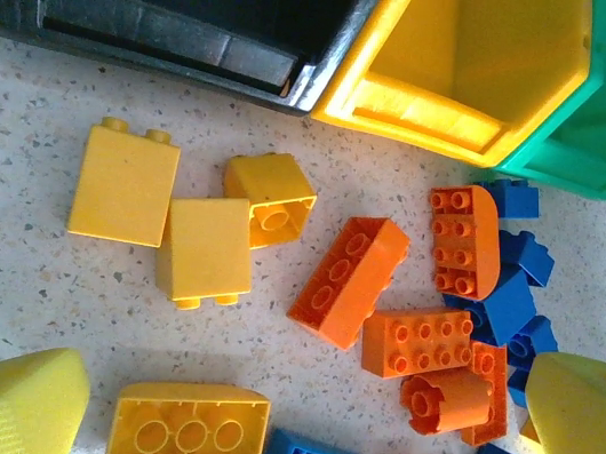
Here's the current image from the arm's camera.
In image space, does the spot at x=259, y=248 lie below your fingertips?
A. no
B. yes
A.
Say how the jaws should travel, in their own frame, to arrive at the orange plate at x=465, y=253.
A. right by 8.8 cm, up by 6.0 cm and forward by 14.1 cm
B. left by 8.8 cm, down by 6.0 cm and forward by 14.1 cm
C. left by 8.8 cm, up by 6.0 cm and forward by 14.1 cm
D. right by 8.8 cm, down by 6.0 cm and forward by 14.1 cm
D.
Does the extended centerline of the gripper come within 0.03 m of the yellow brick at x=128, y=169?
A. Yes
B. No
B.
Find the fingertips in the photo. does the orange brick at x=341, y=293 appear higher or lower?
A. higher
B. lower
A.
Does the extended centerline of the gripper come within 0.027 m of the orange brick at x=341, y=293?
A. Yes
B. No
B.
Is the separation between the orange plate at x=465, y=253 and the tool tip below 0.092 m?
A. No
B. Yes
A.
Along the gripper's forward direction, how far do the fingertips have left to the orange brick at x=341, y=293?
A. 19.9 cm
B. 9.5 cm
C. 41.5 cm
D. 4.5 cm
B.
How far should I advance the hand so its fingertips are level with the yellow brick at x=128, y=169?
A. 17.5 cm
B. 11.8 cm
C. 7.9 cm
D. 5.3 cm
C.
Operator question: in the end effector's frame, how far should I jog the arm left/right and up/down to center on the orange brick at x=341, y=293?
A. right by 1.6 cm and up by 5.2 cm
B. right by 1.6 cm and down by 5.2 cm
B.
